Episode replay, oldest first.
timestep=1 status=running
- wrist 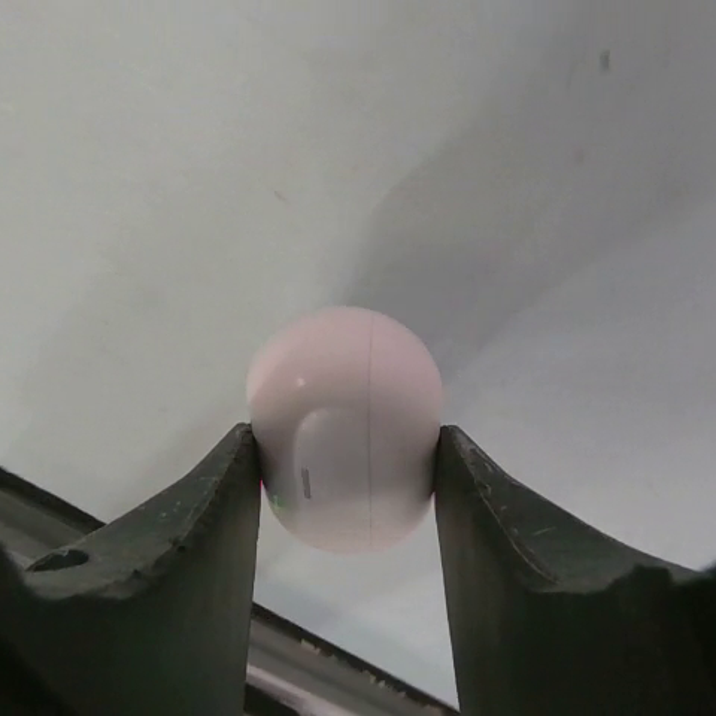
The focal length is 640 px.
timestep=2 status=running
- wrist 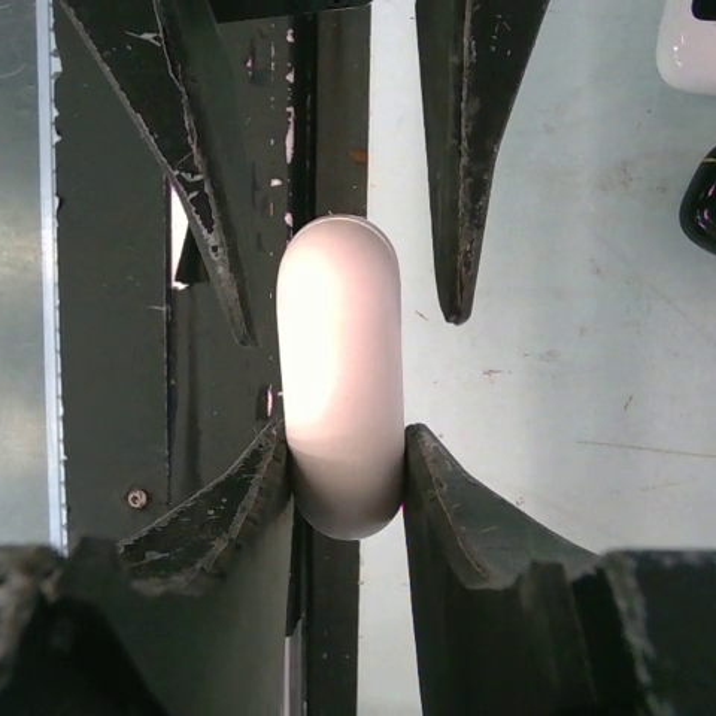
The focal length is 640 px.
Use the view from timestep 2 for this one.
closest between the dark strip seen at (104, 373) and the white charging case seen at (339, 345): the white charging case
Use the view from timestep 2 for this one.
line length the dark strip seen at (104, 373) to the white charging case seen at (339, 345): 23.1 cm
